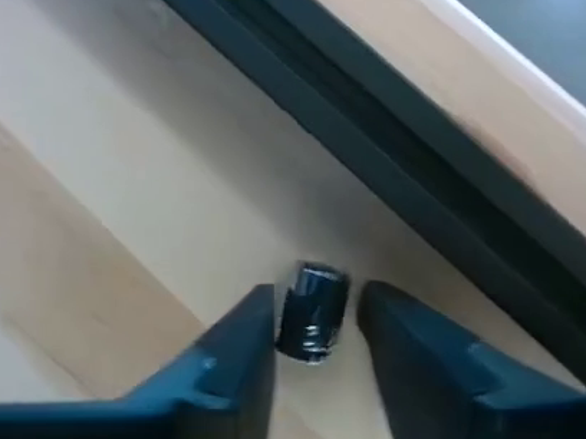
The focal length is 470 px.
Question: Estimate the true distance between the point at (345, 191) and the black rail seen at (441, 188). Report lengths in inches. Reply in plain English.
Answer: The actual distance between the point at (345, 191) and the black rail seen at (441, 188) is close to 0.9 in.

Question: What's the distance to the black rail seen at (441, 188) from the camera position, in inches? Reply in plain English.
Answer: The black rail seen at (441, 188) has a depth from the camera of 3.4 in.

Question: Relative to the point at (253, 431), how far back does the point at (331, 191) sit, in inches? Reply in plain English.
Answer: Relative to the camera, the point at (331, 191) is deeper than the point at (253, 431) by 1.1 in.

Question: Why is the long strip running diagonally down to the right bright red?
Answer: It isn't red; the long diagonal strip is dark, nearly black.

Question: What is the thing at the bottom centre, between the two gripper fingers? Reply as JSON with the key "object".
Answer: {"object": "small dark shiny cylinder"}

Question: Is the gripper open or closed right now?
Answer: Open, fingers apart

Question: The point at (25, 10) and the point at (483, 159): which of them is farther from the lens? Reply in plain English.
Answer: When the point at (25, 10) and the point at (483, 159) are compared by camera distance, the farther is the point at (25, 10).

